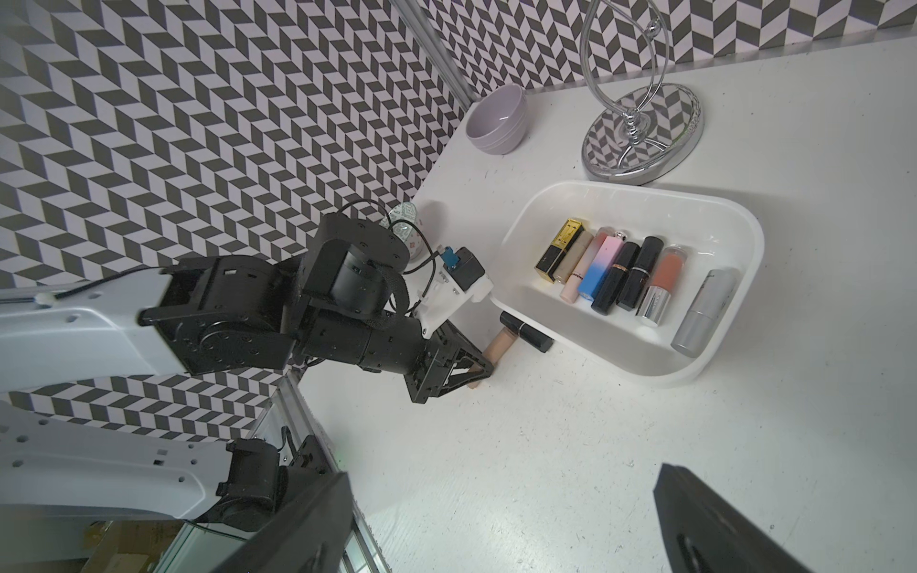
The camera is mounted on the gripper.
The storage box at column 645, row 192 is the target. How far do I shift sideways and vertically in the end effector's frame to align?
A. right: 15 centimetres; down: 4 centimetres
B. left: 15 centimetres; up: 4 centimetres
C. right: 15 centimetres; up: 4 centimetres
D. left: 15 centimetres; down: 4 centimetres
C
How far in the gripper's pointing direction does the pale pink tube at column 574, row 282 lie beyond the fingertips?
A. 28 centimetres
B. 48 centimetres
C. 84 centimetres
A
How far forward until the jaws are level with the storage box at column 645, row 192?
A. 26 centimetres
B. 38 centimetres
A
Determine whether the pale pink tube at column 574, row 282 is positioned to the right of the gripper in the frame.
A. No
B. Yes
B
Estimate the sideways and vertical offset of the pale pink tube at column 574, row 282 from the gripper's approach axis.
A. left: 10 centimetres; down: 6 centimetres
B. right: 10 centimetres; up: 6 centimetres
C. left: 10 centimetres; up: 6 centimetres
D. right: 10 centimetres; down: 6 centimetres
D
